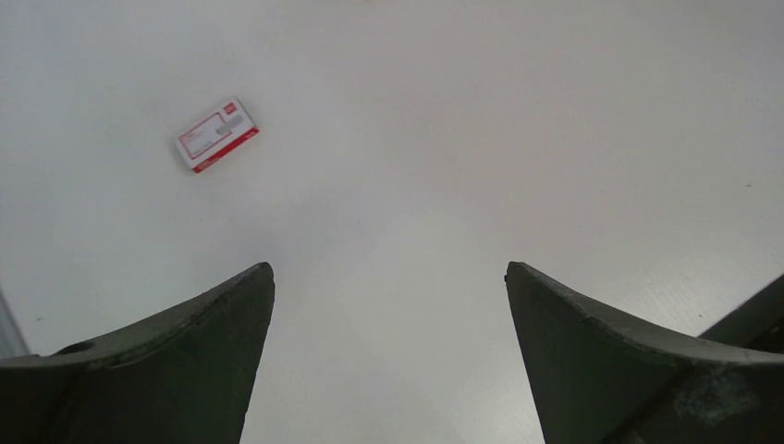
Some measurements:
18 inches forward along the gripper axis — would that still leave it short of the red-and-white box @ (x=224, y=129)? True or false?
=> false
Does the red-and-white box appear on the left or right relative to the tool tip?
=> left
